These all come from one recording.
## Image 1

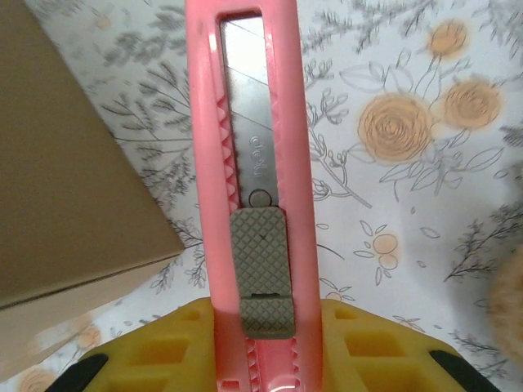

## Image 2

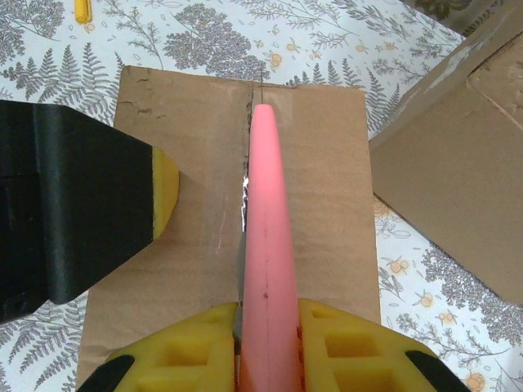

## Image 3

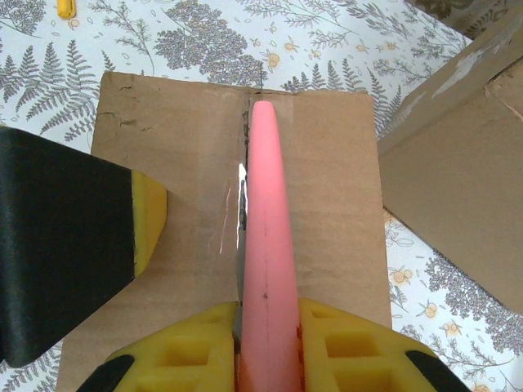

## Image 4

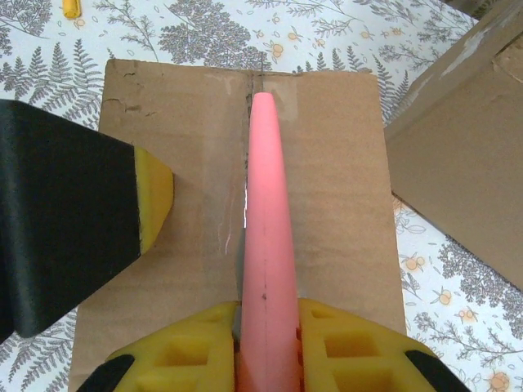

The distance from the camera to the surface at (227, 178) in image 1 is 8 centimeters.
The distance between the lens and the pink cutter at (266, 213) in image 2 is 9 centimeters.
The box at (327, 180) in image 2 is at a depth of 17 centimeters.
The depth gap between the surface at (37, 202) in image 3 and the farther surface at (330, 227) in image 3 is 8 centimeters.
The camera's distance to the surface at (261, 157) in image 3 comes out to 10 centimeters.
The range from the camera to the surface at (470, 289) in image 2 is 35 centimeters.
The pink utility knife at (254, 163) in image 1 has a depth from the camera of 8 centimeters.
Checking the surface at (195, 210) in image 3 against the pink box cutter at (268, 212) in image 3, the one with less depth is the pink box cutter at (268, 212) in image 3.
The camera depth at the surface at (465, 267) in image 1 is 17 centimeters.
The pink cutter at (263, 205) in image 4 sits 9 centimeters from the camera.
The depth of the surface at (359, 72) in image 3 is 37 centimeters.
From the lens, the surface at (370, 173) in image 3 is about 16 centimeters away.
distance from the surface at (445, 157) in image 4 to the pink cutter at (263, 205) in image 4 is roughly 21 centimeters
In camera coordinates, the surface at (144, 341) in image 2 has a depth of 7 centimeters.
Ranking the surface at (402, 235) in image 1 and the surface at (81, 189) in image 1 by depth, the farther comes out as the surface at (402, 235) in image 1.
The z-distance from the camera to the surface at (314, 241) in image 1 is 8 centimeters.
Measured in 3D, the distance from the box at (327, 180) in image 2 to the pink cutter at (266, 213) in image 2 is 9 centimeters.
